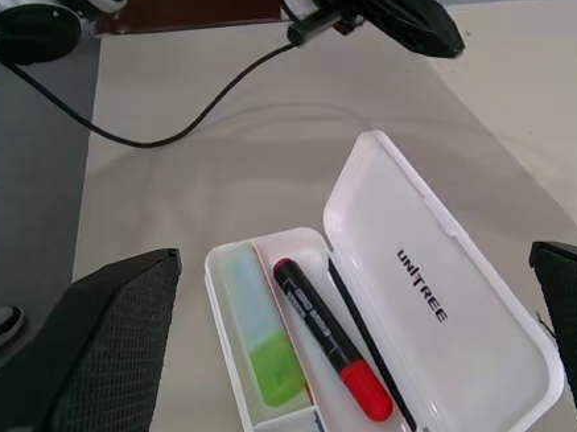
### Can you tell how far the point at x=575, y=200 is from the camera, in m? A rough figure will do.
~0.42 m.

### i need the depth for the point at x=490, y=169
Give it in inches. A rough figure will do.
~18 in.

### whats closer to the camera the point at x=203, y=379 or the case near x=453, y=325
The case near x=453, y=325.

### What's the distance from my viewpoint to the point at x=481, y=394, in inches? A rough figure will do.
~9 in.

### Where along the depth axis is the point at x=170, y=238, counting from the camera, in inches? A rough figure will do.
~16 in.

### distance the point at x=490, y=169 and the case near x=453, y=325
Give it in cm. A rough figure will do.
~25 cm.

